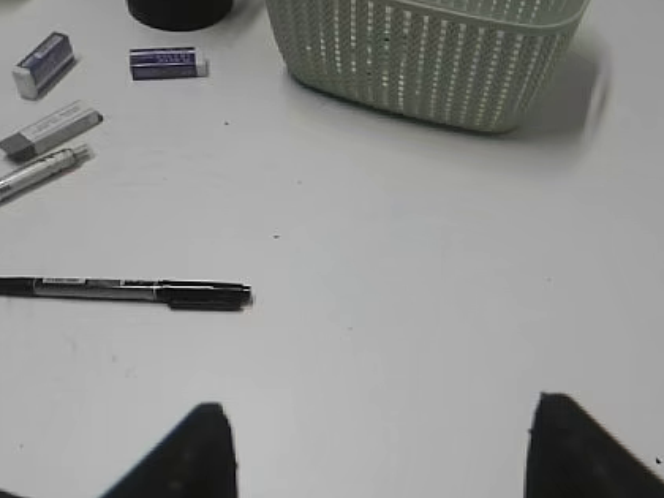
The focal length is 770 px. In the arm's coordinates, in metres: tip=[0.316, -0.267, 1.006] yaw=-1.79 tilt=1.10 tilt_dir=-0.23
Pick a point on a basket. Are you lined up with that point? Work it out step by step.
Basket: pixel (422, 29)
Spot straight below the gripper: below the picture
Error right in the picture ≈ 0.032 m
Error up in the picture ≈ 0.347 m
Picture right, in the arm's axes = (cos(yaw), sin(yaw)) = (cos(-1.79), sin(-1.79)) = (-0.217, -0.976)
Picture up, in the arm's axes = (-sin(yaw), cos(yaw)) = (0.976, -0.217)
Move = error right × picture right + error up × picture up = 0.032 × (-0.217, -0.976) + 0.347 × (0.976, -0.217) = (0.332, -0.107) m
Goal = tip + move = (0.316, -0.267) + (0.332, -0.107) = (0.648, -0.374) m
Distance to move = √(0.332² + (-0.107)²) = 0.349 m
Lined up (within 0.02 m)? 0.349 ≥ 0.02, so no
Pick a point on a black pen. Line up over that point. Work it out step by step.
Black pen: pixel (116, 286)
Spot straight below the gripper: below the picture
Error right in the picture ≈ -0.131 m
Error up in the picture ≈ 0.206 m
Picture right, in the arm's axes = (cos(yaw), sin(yaw)) = (cos(-1.79), sin(-1.79)) = (-0.217, -0.976)
Picture up, in the arm's axes = (-sin(yaw), cos(yaw)) = (0.976, -0.217)
Move = error right × picture right + error up × picture up = -0.131 × (-0.217, -0.976) + 0.206 × (0.976, -0.217) = (0.229, 0.083) m
Goal = tip + move = (0.316, -0.267) + (0.229, 0.083) = (0.545, -0.184) m
Distance to move = √(0.229² + 0.083²) = 0.244 m
Lined up already (within 0.02 m)? 0.244 ≥ 0.02, so no
